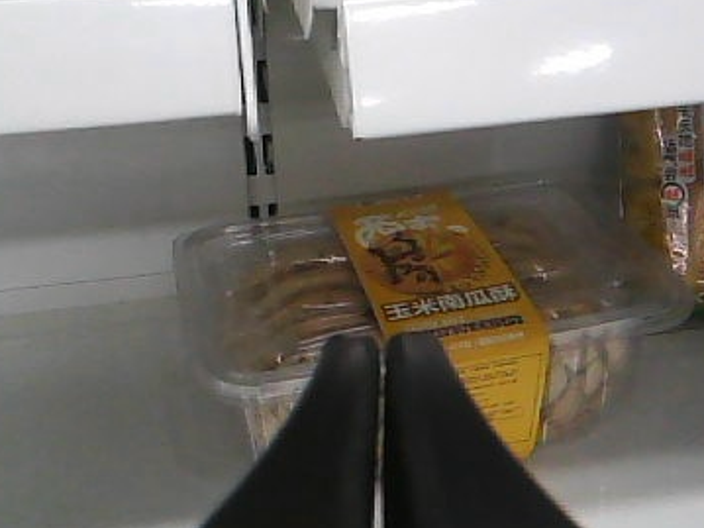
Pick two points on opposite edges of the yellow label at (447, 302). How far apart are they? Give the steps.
Real size ≈ 15.2 cm
Edge pixels: (374, 203), (540, 428)
Size in pixels = √((540 - 374)² + (428 - 203)²) = 280 px
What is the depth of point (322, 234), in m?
0.526
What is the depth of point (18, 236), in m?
0.608
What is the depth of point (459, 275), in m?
0.473
